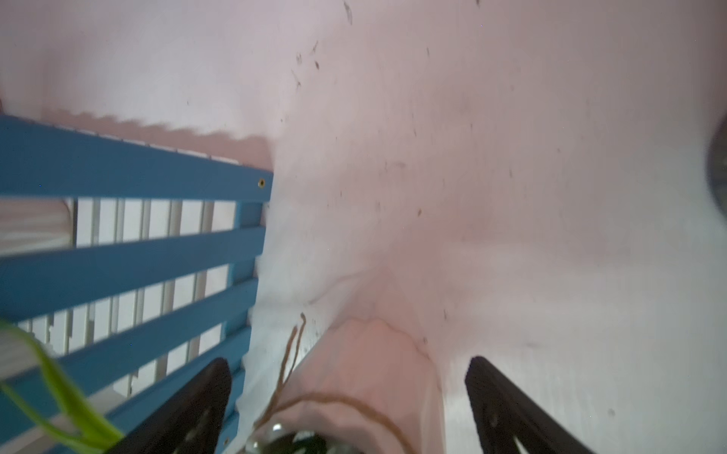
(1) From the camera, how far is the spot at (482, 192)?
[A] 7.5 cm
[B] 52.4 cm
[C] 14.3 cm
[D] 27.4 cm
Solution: [C]
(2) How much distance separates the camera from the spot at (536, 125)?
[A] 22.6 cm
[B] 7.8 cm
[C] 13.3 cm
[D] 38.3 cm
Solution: [C]
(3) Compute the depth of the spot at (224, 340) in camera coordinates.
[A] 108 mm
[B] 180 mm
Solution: [B]
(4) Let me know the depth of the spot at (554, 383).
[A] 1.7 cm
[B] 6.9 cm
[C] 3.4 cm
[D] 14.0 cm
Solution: [D]
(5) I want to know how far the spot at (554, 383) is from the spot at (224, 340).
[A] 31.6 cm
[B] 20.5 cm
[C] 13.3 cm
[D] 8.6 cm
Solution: [B]
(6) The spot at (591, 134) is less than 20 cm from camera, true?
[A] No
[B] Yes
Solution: [B]
